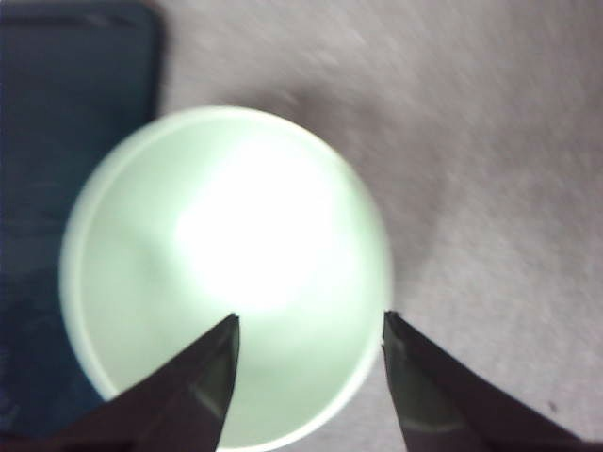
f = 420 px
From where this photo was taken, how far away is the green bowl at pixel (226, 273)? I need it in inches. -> 9.0
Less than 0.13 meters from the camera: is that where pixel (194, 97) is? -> nope
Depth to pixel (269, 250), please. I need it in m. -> 0.223
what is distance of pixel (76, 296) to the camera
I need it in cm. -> 18.7
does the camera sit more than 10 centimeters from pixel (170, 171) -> yep
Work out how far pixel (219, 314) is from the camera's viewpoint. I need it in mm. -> 230
